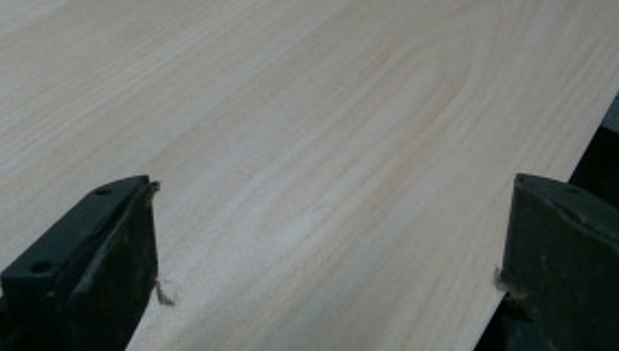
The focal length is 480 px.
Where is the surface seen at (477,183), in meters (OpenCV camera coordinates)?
(0.057, 0.003, 0.165)

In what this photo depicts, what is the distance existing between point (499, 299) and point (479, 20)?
12.8 centimetres

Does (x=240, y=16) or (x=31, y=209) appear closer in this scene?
(x=31, y=209)

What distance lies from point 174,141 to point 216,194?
2.5cm

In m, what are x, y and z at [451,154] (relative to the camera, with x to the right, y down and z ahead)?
(0.050, -0.007, 0.170)

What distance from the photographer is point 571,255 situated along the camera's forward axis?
0.254ft

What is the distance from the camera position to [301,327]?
13.1 cm

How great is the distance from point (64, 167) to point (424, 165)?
0.118 metres

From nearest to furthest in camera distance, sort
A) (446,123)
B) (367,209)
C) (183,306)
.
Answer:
1. (183,306)
2. (367,209)
3. (446,123)

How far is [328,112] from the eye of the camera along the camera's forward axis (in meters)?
0.173

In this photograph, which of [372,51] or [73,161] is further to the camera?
[372,51]

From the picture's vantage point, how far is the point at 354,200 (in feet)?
0.507

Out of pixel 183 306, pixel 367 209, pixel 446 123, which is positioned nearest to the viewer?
pixel 183 306

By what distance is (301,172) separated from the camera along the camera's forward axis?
0.158 meters

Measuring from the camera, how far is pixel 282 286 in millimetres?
137

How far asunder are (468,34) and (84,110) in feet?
0.518

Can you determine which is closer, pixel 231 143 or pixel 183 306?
pixel 183 306

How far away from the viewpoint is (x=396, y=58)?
0.193 meters

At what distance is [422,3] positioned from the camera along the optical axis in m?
0.214

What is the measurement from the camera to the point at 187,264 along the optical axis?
0.136m

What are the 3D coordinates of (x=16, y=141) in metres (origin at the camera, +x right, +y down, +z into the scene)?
(-0.094, -0.011, 0.149)

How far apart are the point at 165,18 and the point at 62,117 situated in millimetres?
59

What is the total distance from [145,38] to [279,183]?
3.19 inches
